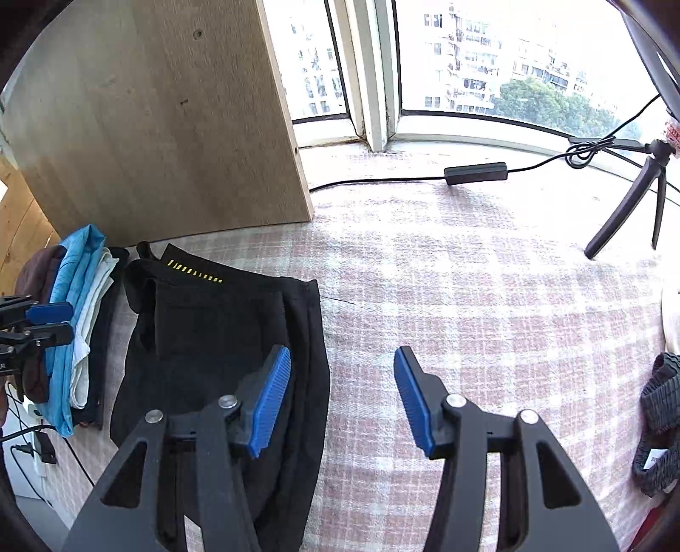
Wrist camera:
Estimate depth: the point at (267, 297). The distance from the camera to the point at (267, 297) is 8.0 in.
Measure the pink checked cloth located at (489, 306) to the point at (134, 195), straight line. As the crow flies, the pink checked cloth located at (489, 306) to the point at (134, 195) is 14.6 in.
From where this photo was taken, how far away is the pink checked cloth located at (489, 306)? The estimated depth of the pink checked cloth located at (489, 306) from the camera is 7.5 in.
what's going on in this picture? a robot gripper with blue pads is held over a black garment on a checked cloth, with folded clothes to the left and a window behind.
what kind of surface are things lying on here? they're on a pale pink and white checked cloth by a window.
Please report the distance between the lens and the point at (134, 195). The picture puts the point at (134, 195) at a depth of 8.3 in.
